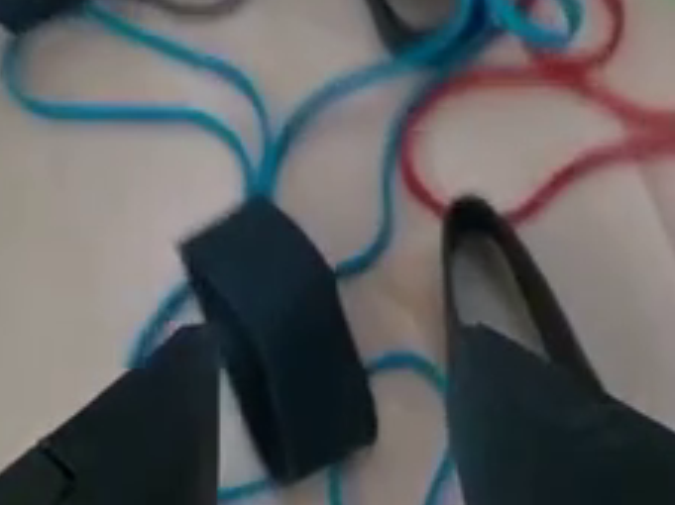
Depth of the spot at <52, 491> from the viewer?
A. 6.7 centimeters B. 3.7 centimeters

A

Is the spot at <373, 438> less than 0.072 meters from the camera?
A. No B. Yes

A

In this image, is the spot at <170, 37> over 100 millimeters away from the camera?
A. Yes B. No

A

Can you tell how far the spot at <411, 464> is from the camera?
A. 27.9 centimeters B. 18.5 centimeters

B

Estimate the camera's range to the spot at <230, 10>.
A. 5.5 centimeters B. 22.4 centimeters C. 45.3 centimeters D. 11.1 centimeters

B

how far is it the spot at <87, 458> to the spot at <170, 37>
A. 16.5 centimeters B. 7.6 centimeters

A

